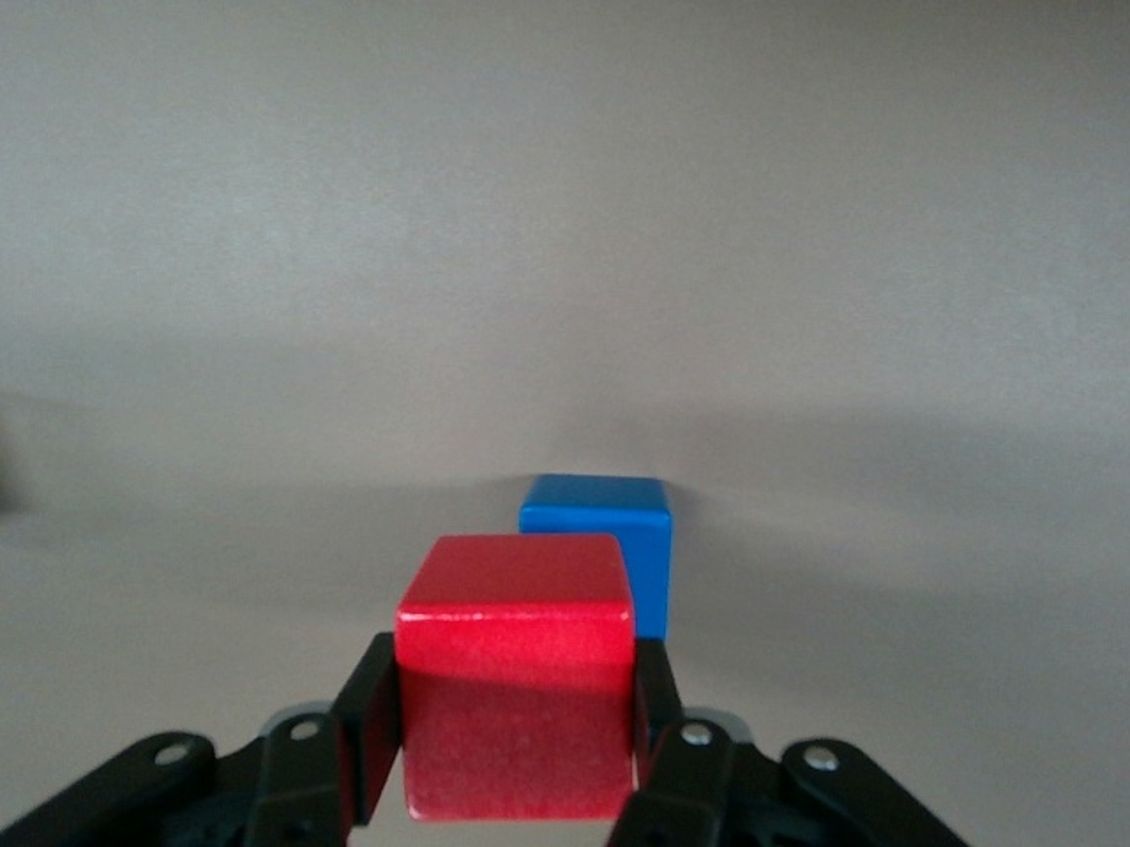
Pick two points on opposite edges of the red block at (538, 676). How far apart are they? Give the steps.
True size ~ 4.7 cm
Endpoints: (401, 678), (631, 675)
Apparent size = sqrt((631 - 401)**2 + (678 - 675)**2) = 230 px
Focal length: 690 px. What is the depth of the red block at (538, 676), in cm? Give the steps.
Depth = focal length * true size / apparent size = 690 * 4.7 / 230 = 14.1 cm
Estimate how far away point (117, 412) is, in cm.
27.3
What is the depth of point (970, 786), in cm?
26.9
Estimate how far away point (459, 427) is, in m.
0.264
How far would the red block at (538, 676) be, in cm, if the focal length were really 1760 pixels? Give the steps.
Depth = focal length * true size / apparent size = 1760 * 4.7 / 230 = 36.0 cm
